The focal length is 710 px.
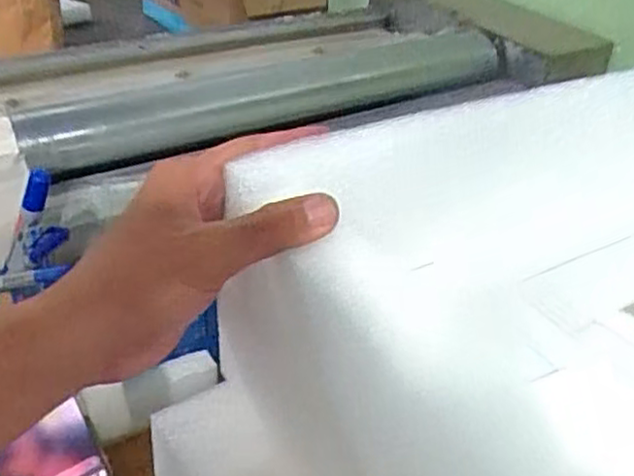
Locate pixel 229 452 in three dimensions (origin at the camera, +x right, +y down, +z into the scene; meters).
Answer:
(-0.045, 0.111, 0.371)

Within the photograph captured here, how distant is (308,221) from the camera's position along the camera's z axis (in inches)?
11.80

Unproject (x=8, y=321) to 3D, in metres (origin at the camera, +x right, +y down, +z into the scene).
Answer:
(-0.128, 0.034, 0.297)

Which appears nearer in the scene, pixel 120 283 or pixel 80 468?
pixel 120 283

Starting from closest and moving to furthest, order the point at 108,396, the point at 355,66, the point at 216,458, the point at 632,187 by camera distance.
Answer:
the point at 216,458 → the point at 632,187 → the point at 108,396 → the point at 355,66

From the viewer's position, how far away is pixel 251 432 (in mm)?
373

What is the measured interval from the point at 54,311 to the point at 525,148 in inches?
10.89

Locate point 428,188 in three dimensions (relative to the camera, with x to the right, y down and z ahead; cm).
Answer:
(6.2, -2.7, 39.3)

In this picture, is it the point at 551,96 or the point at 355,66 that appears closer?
the point at 551,96

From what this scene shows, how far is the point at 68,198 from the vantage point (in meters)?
0.619

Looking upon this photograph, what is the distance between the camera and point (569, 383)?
0.329 m

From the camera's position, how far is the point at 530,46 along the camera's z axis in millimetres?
873

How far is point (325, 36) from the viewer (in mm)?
1007

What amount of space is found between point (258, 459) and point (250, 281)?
0.090m

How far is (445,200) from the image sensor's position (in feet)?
1.324

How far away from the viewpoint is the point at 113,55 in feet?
2.843

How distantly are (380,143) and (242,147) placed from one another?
0.229 ft

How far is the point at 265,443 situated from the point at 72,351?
114mm

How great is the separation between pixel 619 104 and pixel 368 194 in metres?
0.196

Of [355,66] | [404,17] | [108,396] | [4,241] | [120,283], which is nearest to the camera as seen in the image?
[120,283]

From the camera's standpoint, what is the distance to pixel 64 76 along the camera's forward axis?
0.797 metres

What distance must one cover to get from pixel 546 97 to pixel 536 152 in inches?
1.27

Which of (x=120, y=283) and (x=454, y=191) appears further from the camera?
(x=454, y=191)
